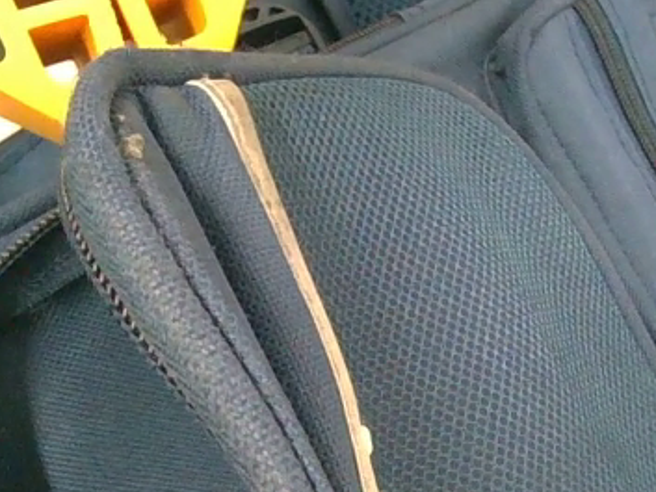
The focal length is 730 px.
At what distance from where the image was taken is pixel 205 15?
13.2cm

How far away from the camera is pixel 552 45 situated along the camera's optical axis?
0.657 ft

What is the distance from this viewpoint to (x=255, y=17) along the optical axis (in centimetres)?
21.7

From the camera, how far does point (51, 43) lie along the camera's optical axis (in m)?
0.125

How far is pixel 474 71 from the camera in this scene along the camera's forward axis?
0.204 m

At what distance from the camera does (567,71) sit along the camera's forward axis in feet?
0.652

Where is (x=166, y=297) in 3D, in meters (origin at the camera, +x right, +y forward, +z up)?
(-0.015, 0.070, -0.005)

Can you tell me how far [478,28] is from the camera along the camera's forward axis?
20.4cm

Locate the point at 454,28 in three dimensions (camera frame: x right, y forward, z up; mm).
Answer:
(35, 202, 59)

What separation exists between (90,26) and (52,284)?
50 mm

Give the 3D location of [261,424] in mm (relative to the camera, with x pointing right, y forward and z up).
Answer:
(-6, 67, -17)

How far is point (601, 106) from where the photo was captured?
0.651ft

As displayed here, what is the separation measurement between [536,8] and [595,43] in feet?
0.063

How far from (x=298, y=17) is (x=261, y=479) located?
175 millimetres

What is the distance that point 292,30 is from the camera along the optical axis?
220 millimetres

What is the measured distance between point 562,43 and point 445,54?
33 millimetres
